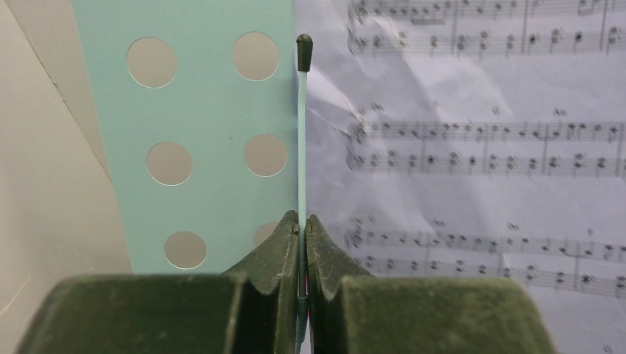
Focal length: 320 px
Prompt: How far away does pixel (122, 161) sit from the point where this was shot? (in millimetres) Spell it out.
Response: one hundred thirty-seven millimetres

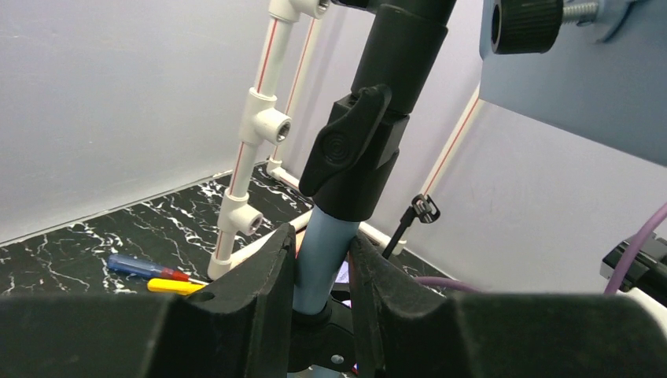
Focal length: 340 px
Prompt: How far away does pixel (56, 153) sit from the point where this was shot? (in millimetres) Spell it out.
Response: five hundred eight millimetres

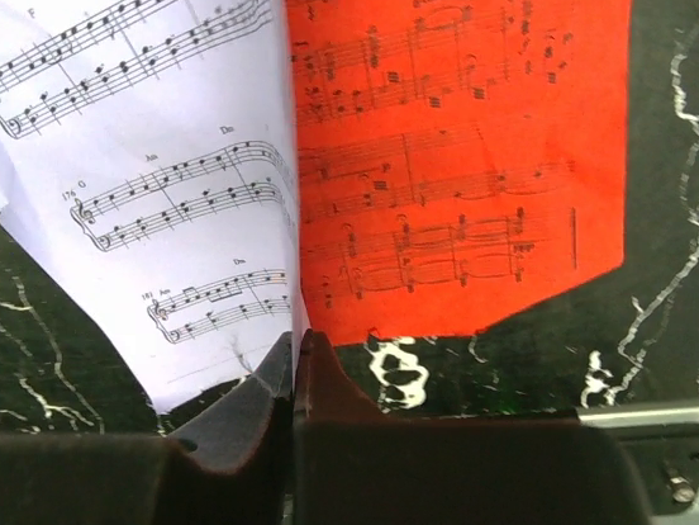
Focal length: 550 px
Prompt: How far away does pixel (656, 303) sit from the point where this was shot? (in millimetres) Spell it out.
Response: two hundred thirty-nine millimetres

